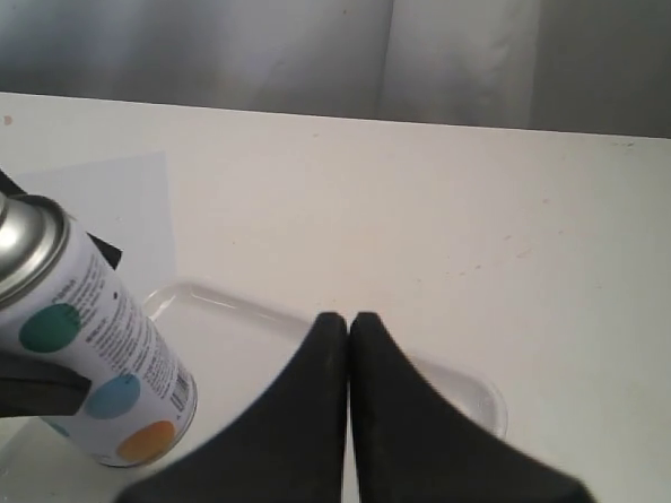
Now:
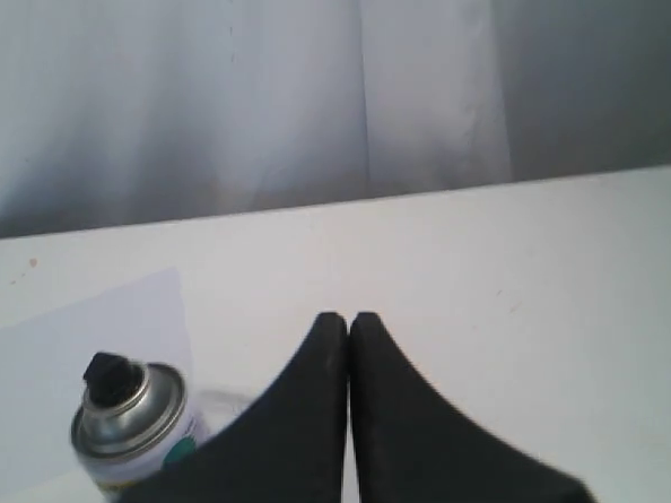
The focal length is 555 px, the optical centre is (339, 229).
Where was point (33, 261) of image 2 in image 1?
[7, 119]
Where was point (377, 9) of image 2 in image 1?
out of view
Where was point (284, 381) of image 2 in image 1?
on the gripper
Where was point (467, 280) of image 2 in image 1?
[471, 220]
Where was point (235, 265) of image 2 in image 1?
[228, 162]
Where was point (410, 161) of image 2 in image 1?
[429, 85]
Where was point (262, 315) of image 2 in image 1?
[251, 220]
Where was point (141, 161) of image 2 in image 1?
[138, 31]
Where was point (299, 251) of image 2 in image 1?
[299, 160]
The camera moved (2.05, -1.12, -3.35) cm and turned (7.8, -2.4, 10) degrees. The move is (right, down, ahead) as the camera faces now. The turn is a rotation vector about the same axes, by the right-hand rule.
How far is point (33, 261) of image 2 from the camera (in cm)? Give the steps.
Same point in image 1: (7, 119)
Lens distortion: small
With the camera's turn undone = (7, 119) rotated by (-7.8, 2.4, -10) degrees = (34, 252)
Shift in y = 252 - 261 = -9 px, too small to triangulate
Estimated depth ~ 65.4 cm
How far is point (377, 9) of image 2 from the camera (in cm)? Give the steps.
Same point in image 1: out of view, so can't triangulate
Estimated depth ~ 64.8 cm
